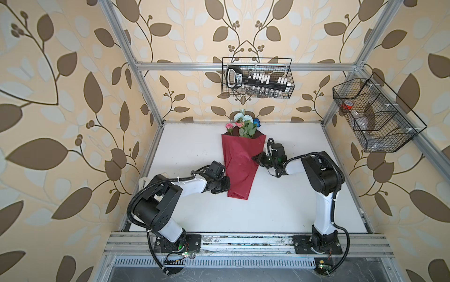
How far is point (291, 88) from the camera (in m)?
0.85
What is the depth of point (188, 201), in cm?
133.2
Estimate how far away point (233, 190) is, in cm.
90.9
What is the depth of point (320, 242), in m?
0.66
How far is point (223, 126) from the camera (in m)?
1.21
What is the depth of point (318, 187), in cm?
55.8
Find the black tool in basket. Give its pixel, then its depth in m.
(235, 78), 0.877 m
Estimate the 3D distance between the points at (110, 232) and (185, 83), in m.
0.84
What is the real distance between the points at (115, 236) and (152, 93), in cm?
79.7
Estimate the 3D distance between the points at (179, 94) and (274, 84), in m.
0.59
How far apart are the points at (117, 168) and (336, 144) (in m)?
1.30
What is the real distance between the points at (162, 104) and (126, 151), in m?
0.41
